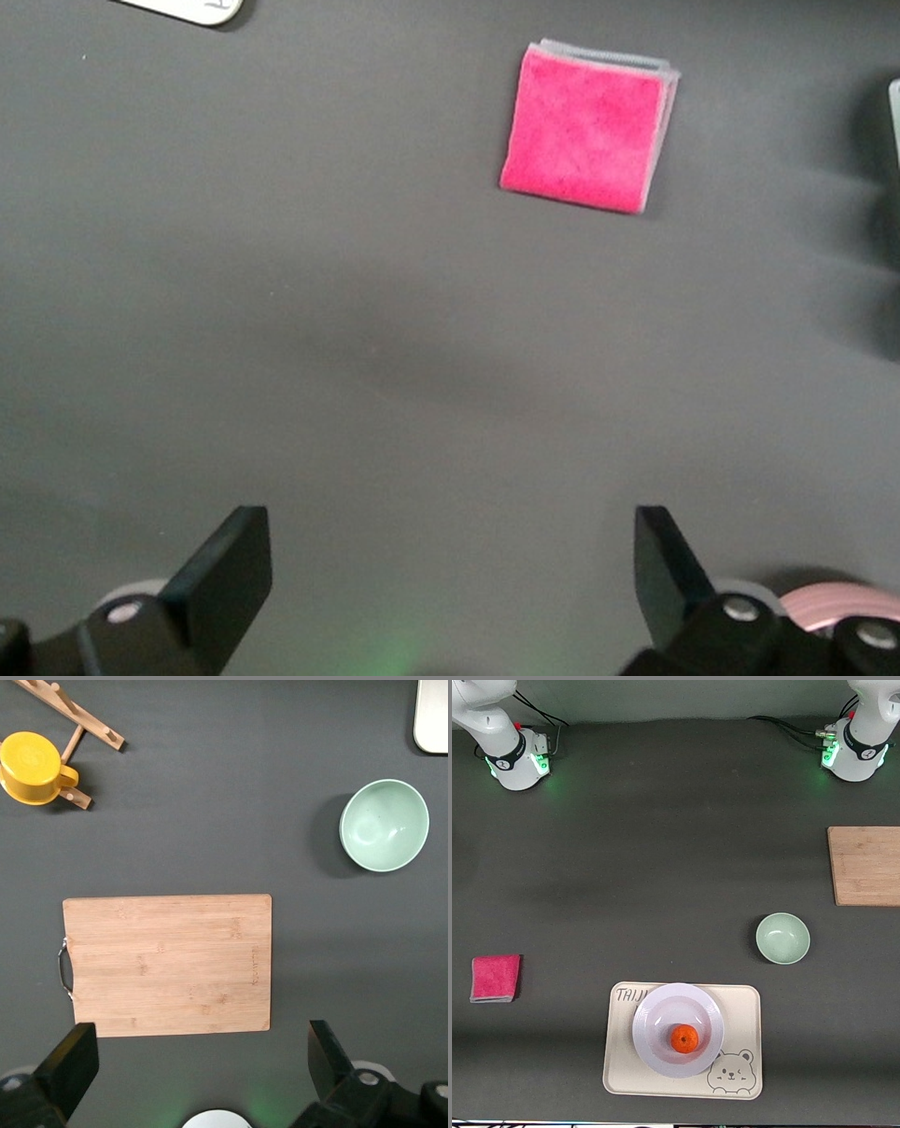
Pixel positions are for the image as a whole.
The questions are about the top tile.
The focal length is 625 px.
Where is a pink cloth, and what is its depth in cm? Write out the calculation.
Position in the image: (588, 130)
Edges: (575, 203), (603, 52)
Span in the image = sqrt((603 - 575)**2 + (203 - 52)**2) = 154 px
True span ~ 12.1 cm
Distance from the camera = focal length * true span / span in the image = 625 * 12.1 / 154 = 49.1 cm
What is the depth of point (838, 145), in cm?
49.1
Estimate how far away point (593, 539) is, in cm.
60.2
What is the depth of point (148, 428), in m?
0.65
